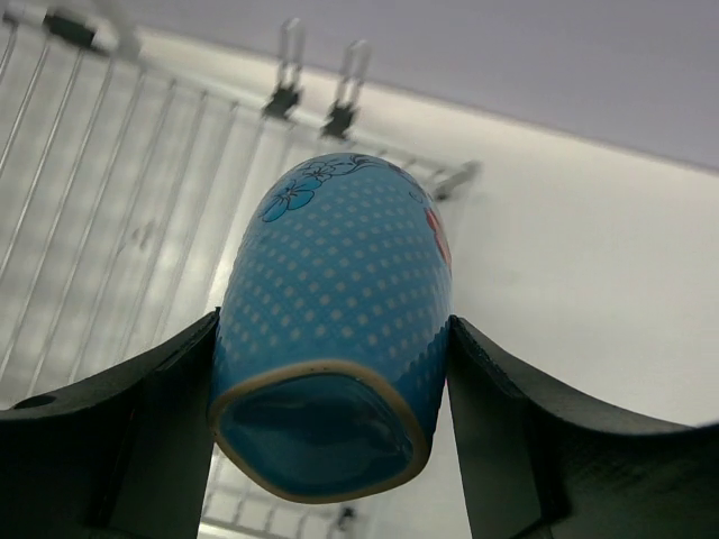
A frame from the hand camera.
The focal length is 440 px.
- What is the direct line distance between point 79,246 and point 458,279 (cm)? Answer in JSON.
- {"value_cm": 33.5}
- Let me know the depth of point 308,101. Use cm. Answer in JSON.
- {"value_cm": 40.3}
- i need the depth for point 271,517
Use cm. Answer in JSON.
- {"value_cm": 37.3}
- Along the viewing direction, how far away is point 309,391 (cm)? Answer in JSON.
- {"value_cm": 10.1}
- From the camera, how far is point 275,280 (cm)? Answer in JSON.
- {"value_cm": 11.2}
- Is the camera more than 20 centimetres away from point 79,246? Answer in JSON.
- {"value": true}
